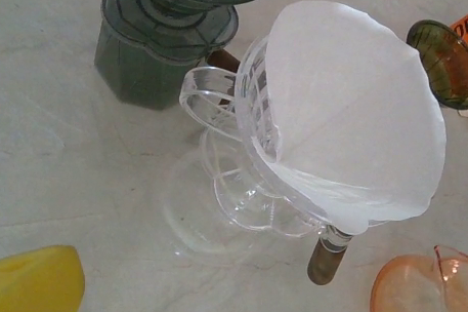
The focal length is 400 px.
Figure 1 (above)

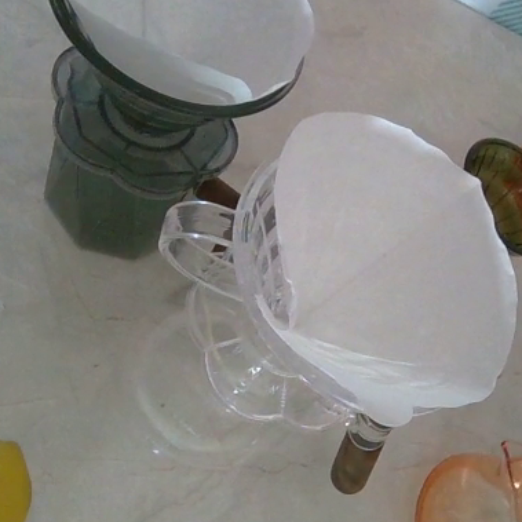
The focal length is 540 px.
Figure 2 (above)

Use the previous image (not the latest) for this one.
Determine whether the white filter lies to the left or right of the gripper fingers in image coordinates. right
